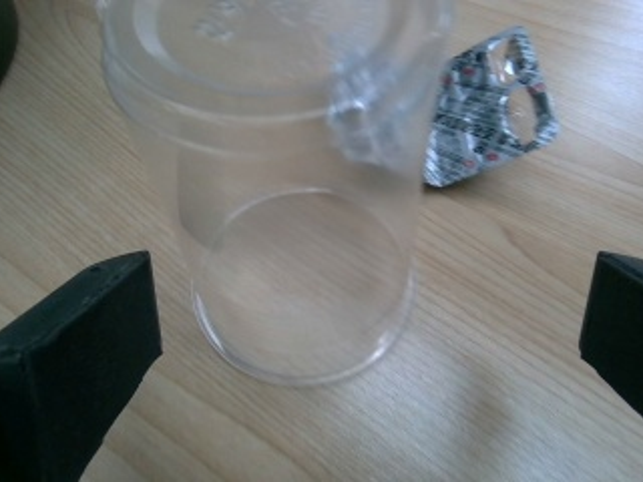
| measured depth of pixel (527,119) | 0.146 meters |
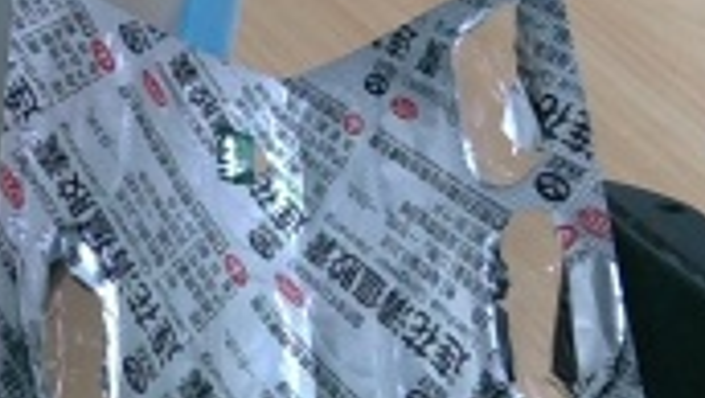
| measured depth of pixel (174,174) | 0.091 meters |
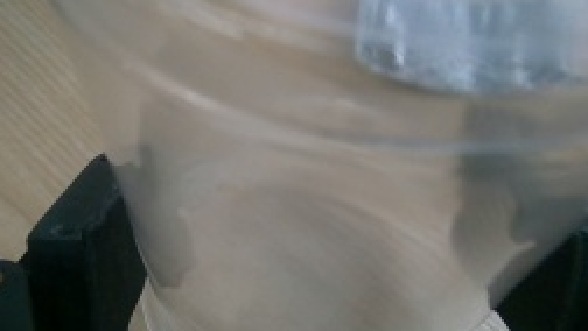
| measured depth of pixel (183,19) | 0.156 meters |
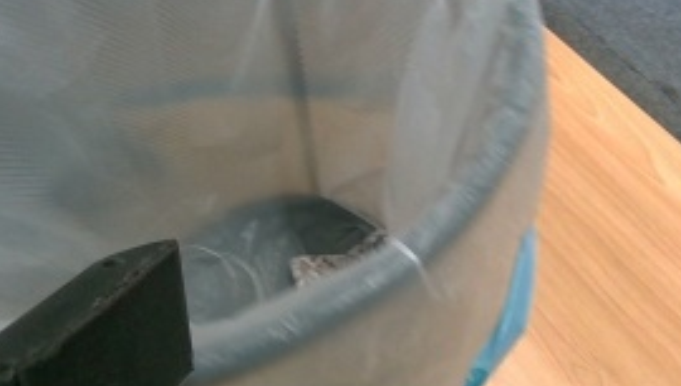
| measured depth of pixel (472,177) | 0.128 meters |
